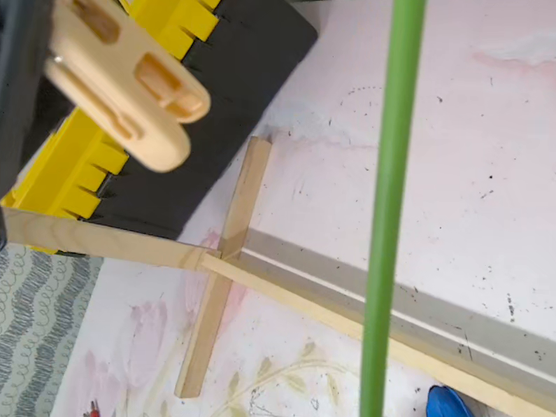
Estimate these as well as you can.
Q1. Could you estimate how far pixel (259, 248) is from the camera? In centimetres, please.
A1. 52.2 centimetres

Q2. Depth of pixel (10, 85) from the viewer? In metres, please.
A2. 0.105 metres

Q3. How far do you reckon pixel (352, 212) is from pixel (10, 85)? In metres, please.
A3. 0.365 metres

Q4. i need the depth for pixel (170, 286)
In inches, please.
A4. 24.3 inches

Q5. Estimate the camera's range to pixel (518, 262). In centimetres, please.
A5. 32.8 centimetres

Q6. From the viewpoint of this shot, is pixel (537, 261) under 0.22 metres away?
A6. No

